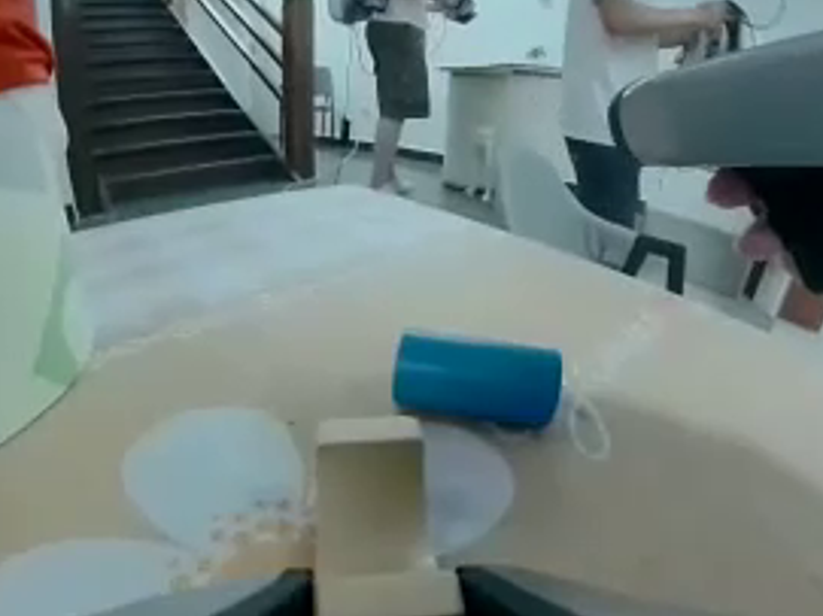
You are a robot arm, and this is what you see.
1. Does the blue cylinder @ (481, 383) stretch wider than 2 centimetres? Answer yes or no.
yes
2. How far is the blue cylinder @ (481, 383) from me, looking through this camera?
It's about 16.3 centimetres away.
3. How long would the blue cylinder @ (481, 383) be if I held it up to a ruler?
It measures roughly 6.3 centimetres.
